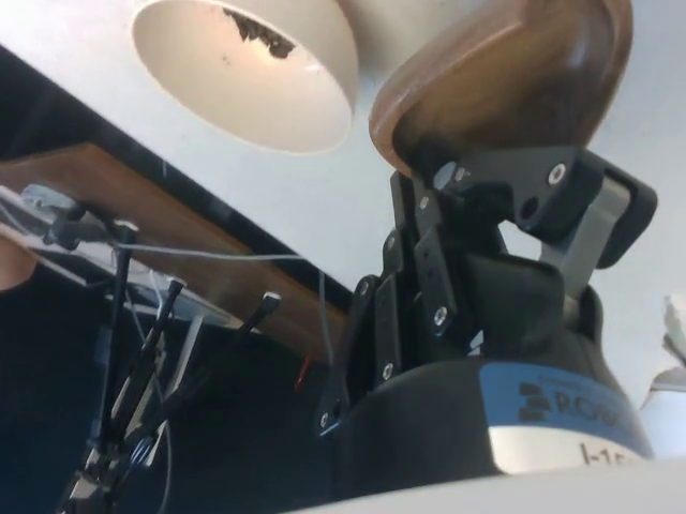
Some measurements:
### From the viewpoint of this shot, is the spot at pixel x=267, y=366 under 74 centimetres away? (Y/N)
N.

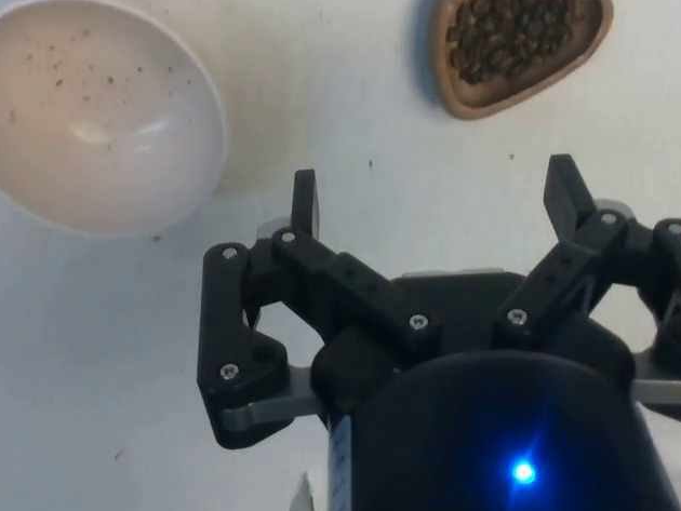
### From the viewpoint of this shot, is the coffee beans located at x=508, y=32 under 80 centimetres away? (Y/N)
Y.

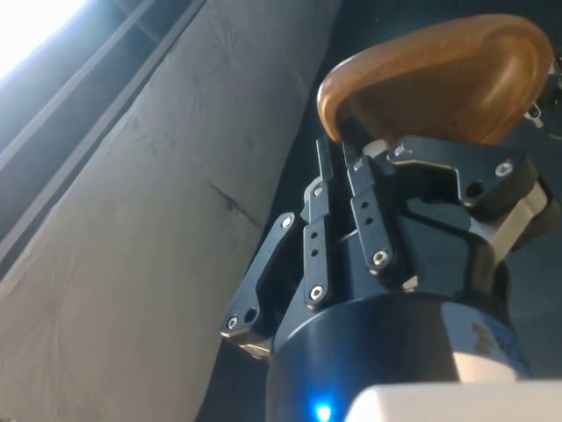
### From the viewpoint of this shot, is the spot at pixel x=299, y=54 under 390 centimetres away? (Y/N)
Y.

